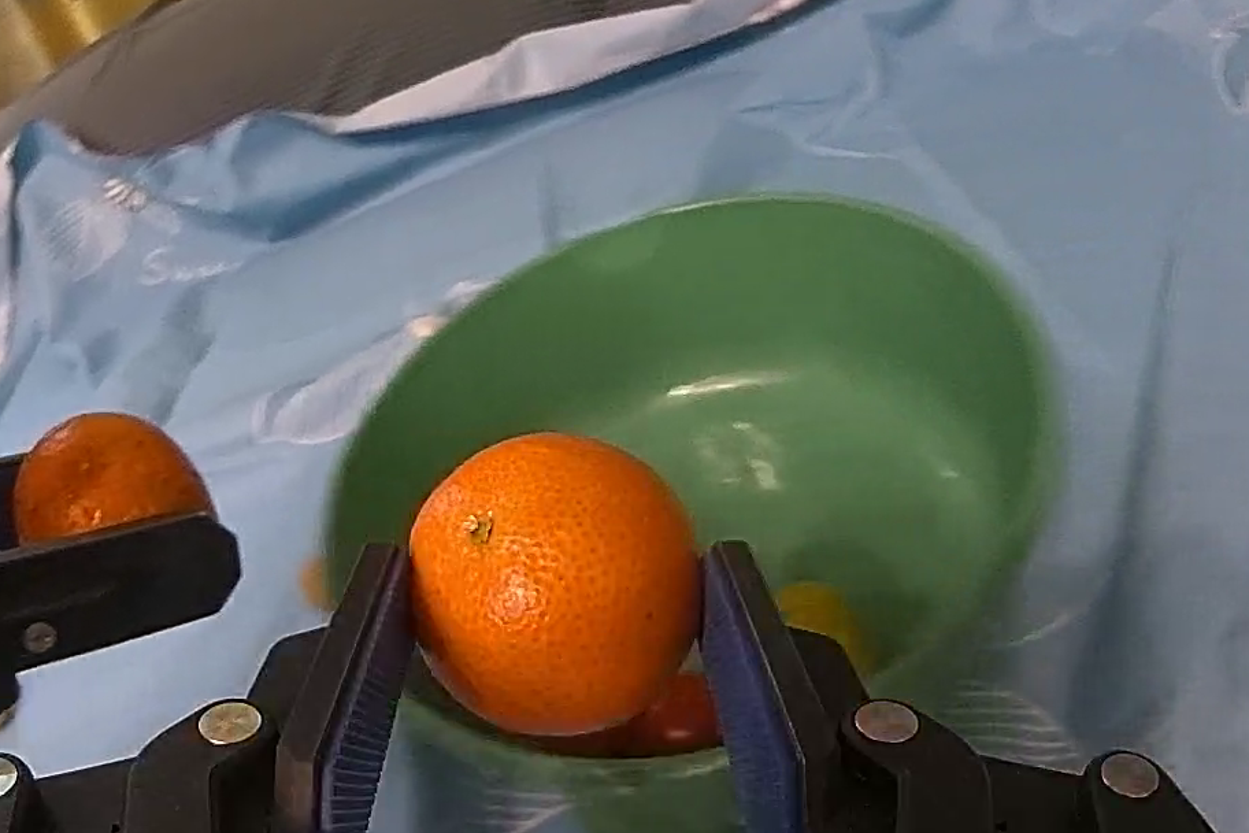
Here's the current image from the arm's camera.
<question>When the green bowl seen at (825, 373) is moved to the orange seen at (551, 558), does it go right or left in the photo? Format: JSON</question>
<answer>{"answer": "left"}</answer>
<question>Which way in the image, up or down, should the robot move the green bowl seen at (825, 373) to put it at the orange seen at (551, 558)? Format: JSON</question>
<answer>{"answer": "down"}</answer>
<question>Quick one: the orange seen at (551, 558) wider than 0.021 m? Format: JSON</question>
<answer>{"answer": true}</answer>
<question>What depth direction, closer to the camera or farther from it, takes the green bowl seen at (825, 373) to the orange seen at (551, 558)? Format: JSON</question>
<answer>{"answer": "closer"}</answer>
